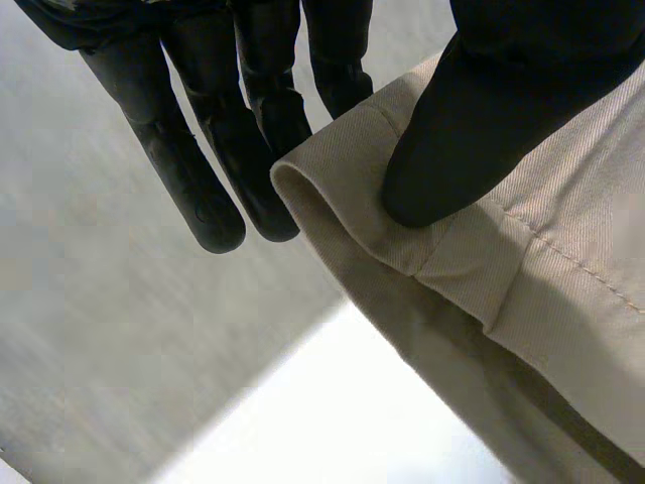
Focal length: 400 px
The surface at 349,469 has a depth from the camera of forty-three centimetres.
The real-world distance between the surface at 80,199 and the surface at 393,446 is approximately fifty-eight centimetres.
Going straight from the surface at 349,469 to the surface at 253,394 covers thirty-three centimetres.
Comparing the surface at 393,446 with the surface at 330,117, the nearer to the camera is the surface at 393,446.
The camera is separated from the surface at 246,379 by seventy-two centimetres.
